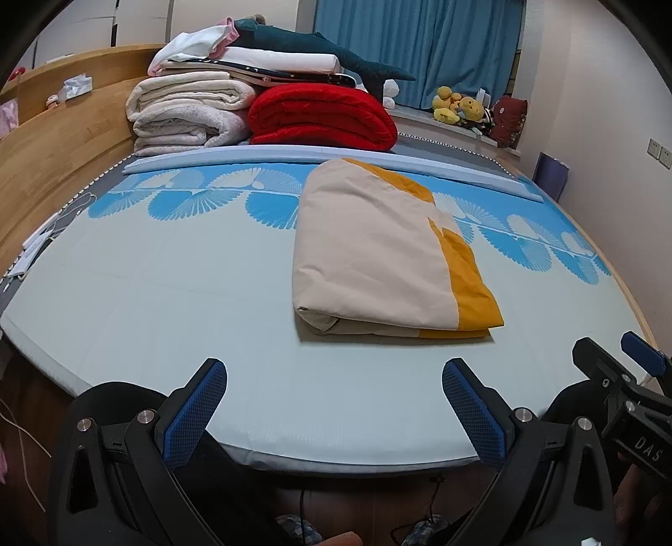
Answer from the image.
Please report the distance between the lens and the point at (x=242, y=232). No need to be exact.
About 461 millimetres.
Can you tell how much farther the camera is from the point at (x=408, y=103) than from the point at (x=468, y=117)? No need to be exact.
About 431 millimetres.
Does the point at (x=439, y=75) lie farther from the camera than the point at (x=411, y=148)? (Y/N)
Y.
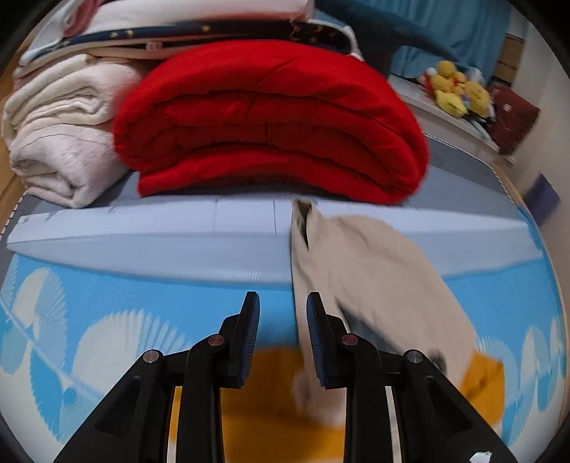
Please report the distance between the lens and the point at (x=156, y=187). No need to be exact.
About 310 millimetres.
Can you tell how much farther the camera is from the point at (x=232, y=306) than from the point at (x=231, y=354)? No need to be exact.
About 193 millimetres.
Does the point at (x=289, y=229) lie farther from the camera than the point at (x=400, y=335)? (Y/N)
Y.
